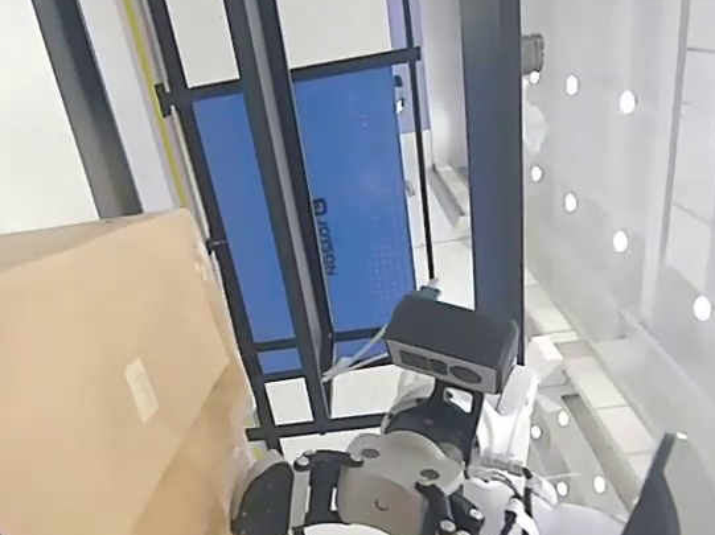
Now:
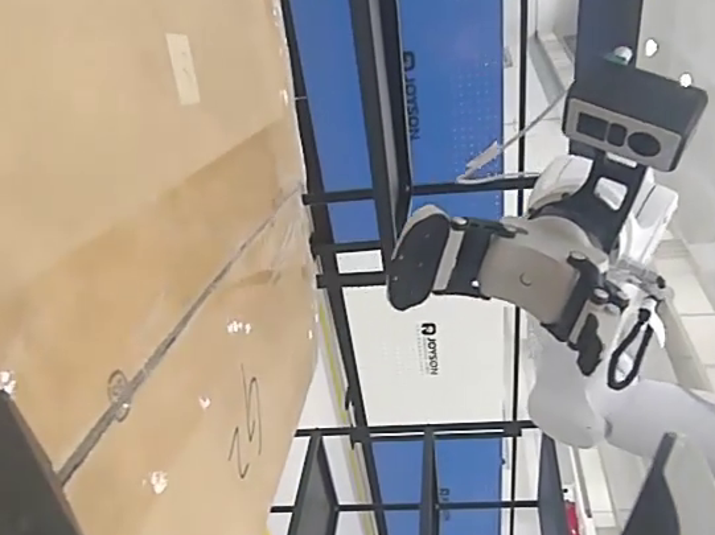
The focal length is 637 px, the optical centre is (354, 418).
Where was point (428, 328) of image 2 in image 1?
hidden
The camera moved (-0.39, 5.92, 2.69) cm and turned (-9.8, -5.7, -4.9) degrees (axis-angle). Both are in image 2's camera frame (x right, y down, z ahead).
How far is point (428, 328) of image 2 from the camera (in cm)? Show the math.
In image 1: hidden, so can't triangulate
Depth by eye ≈ 346.2 cm
